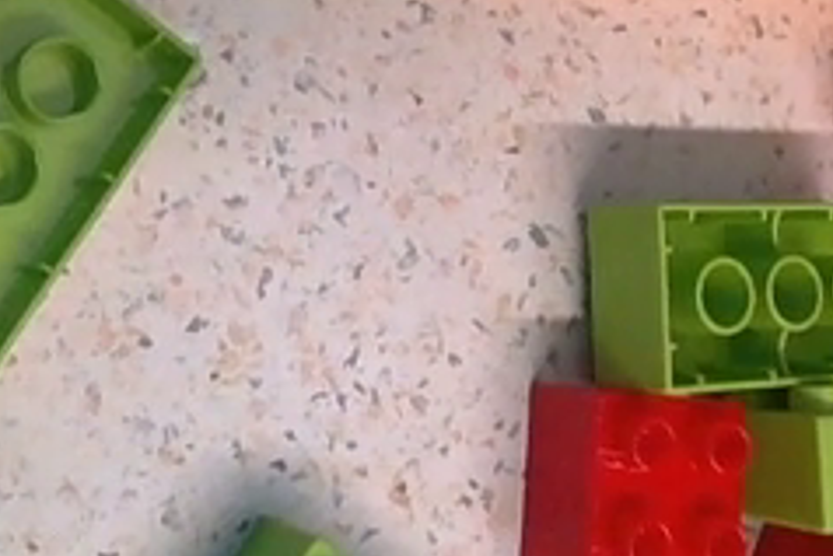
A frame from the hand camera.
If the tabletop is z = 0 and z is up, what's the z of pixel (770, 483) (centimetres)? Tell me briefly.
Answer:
Its height is 2.0 cm.
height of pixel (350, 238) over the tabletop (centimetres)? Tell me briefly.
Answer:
Its height is 0.0 cm.
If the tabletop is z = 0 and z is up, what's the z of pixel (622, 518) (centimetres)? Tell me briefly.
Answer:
It's 1.9 cm up.
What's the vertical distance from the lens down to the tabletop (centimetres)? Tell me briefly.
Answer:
It's 20.4 cm up.
